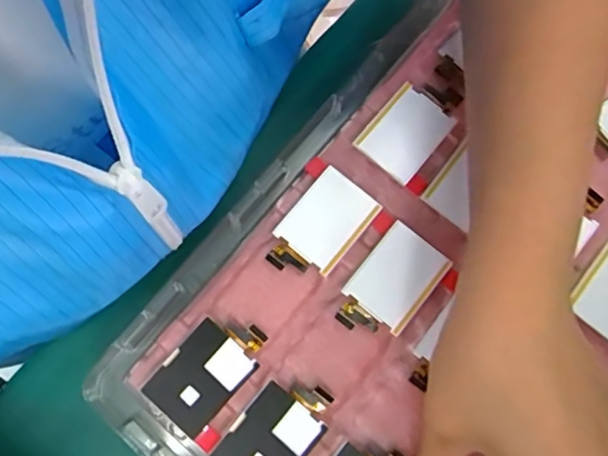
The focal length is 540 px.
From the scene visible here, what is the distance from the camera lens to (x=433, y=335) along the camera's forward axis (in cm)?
27.1

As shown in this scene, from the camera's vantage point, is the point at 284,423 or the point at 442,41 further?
the point at 442,41

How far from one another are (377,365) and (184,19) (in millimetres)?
178

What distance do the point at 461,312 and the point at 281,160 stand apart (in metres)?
0.123

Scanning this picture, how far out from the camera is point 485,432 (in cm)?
20.6

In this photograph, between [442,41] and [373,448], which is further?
[442,41]

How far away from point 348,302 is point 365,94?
0.385ft

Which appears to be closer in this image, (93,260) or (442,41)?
(93,260)

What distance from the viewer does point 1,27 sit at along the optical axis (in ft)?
0.564

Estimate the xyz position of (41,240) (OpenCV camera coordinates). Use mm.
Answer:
(-92, 5, 186)

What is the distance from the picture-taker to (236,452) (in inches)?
9.82

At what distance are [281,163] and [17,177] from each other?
14.6 cm

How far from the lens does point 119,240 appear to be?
204mm

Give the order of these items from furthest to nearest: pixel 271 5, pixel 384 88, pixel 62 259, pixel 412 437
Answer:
pixel 384 88, pixel 412 437, pixel 271 5, pixel 62 259

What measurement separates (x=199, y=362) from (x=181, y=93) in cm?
12.5

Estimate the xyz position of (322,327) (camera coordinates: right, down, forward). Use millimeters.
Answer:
(9, 49, 269)

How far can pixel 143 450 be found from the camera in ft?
0.835

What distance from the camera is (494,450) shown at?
205 millimetres

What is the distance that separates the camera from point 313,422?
25.4cm

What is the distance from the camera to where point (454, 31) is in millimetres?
306

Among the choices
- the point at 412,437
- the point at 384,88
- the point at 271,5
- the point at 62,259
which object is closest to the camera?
the point at 62,259

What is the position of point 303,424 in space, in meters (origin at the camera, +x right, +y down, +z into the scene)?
(0.000, 0.092, 0.254)

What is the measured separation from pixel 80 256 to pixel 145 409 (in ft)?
0.340
